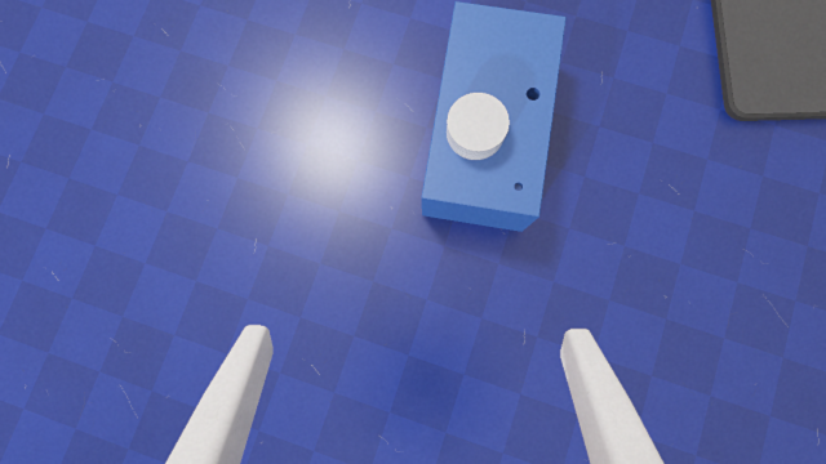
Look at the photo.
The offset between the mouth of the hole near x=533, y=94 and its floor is 0.011 m.
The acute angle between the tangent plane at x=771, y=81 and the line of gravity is 90°.
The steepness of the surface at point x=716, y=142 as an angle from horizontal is 0°.
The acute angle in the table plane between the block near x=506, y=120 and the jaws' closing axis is 81°.
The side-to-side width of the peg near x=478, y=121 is 0.030 m.
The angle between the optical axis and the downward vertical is 9°.
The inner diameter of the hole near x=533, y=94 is 0.007 m.
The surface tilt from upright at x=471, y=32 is 90°.
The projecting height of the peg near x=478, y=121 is 0.014 m.
